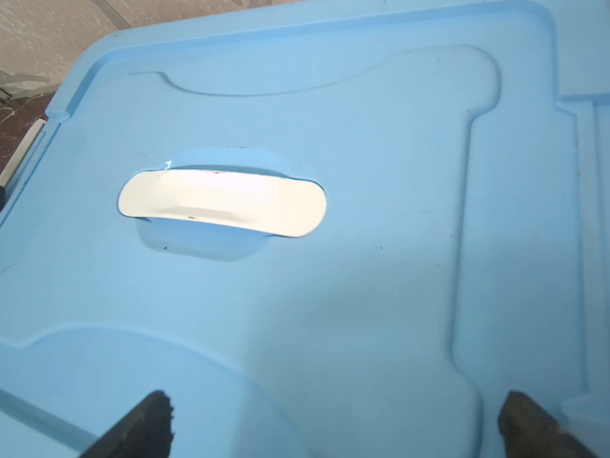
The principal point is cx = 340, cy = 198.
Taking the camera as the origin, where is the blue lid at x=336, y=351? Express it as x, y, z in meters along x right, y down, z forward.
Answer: (0.001, 0.045, 0.118)
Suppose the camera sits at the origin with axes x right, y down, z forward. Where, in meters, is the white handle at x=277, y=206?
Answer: (-0.023, 0.000, 0.149)
